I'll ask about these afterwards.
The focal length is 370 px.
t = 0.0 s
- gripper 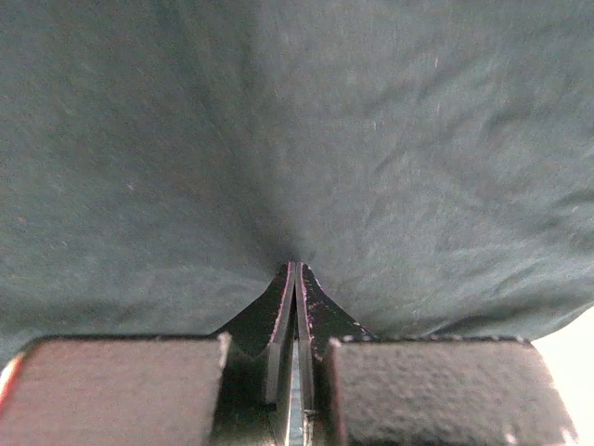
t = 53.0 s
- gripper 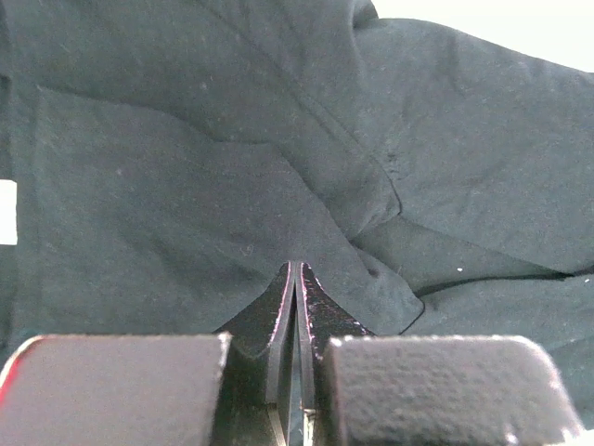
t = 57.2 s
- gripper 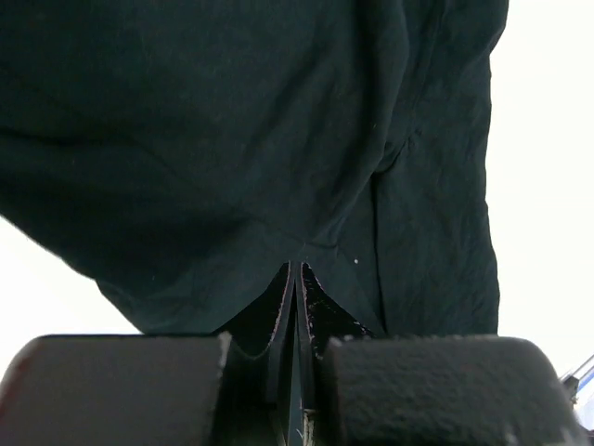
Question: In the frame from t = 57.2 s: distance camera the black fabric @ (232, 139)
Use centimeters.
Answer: 16.7 cm

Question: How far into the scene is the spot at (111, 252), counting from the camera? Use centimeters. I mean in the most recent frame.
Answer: 15.8 cm

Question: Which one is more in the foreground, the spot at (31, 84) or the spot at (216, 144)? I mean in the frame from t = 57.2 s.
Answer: the spot at (31, 84)

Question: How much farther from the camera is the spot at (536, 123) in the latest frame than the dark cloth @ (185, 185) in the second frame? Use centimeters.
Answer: 12.6 cm

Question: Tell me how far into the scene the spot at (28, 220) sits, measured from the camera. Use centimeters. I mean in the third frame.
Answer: 14.1 cm

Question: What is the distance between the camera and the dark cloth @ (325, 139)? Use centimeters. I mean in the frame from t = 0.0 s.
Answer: 14.3 cm

